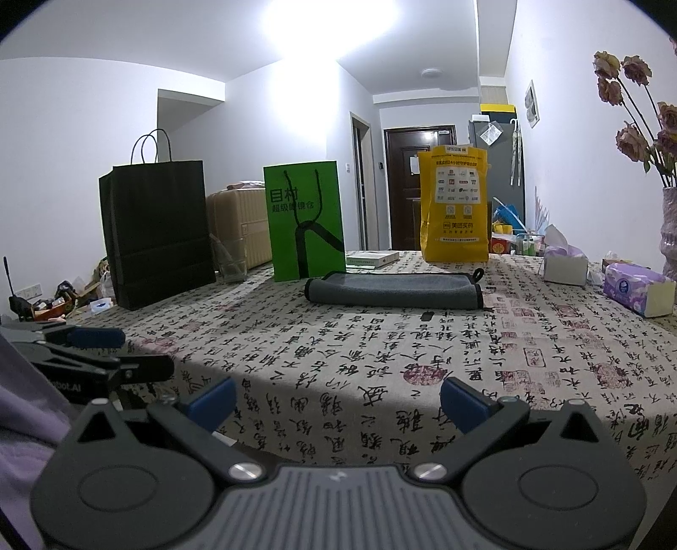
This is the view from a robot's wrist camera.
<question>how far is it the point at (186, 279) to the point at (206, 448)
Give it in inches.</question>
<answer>29.1in.</answer>
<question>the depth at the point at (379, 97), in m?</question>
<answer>4.273m.</answer>
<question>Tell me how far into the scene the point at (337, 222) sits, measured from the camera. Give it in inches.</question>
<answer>28.3in.</answer>
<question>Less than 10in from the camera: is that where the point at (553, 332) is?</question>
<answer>No.</answer>
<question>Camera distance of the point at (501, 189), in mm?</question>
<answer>2864mm.</answer>
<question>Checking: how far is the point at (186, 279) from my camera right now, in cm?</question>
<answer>70.5cm.</answer>
